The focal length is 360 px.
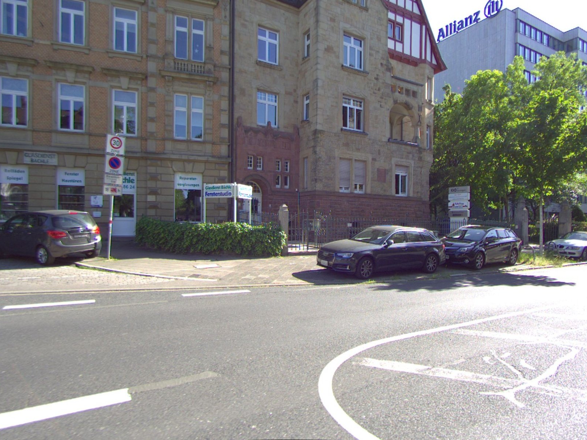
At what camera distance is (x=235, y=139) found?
19411 millimetres

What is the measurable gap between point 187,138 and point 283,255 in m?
8.99

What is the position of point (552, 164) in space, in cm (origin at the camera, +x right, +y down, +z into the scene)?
(1114, -230, 1560)

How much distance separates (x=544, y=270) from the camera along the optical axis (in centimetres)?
1278

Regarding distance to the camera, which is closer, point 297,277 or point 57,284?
point 57,284

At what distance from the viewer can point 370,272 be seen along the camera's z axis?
10.9 metres

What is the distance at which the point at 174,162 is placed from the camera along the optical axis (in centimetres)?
1836

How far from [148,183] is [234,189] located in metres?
5.62

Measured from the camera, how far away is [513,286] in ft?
28.9

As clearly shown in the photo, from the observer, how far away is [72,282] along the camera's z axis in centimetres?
803

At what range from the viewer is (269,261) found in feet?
38.7

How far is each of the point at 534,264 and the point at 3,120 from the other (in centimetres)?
2366

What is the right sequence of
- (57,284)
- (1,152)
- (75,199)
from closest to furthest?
1. (57,284)
2. (1,152)
3. (75,199)

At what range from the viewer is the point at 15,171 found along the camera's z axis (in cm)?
1658

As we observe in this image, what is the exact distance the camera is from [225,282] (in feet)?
28.4

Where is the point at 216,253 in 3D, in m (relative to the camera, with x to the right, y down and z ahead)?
(-2.75, 1.14, 12.91)

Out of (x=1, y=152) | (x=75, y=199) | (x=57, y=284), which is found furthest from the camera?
(x=75, y=199)

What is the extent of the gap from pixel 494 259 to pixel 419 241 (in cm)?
538

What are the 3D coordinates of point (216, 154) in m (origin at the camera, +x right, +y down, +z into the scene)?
(-4.02, -3.26, 18.82)

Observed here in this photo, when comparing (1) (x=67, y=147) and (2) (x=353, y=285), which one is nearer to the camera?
(2) (x=353, y=285)

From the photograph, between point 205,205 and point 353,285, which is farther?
point 205,205

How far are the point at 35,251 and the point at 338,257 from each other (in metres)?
10.4

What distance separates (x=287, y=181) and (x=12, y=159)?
13.4m
